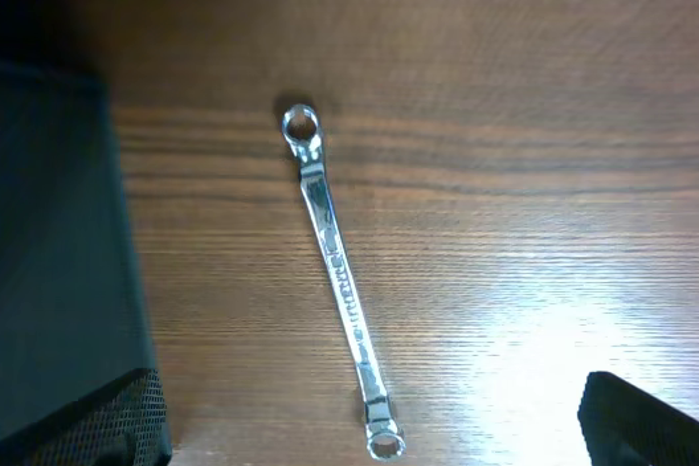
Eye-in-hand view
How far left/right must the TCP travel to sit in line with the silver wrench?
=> 0.029 metres left
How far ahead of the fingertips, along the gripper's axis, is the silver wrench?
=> 0.103 metres
